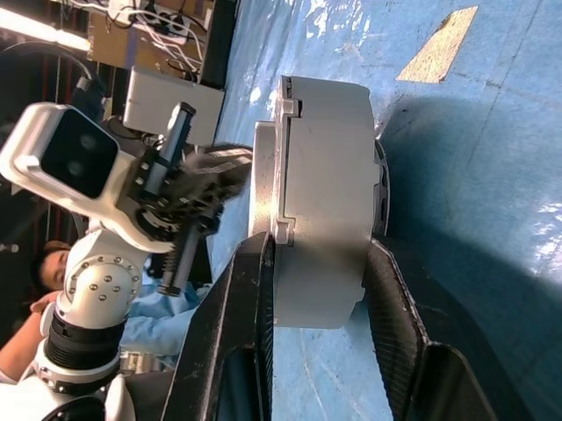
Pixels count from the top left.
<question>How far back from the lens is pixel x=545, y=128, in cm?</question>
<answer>Its depth is about 8.1 cm.</answer>
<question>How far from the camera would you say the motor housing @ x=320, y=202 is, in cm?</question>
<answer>Its depth is about 8.9 cm.</answer>
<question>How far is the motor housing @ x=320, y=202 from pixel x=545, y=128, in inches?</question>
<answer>approx 2.2 in</answer>
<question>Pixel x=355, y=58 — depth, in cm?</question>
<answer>The depth is 17.5 cm.</answer>
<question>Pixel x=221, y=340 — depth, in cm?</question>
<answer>Depth: 6.2 cm.</answer>
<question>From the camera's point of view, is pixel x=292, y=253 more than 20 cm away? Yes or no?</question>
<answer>No.</answer>
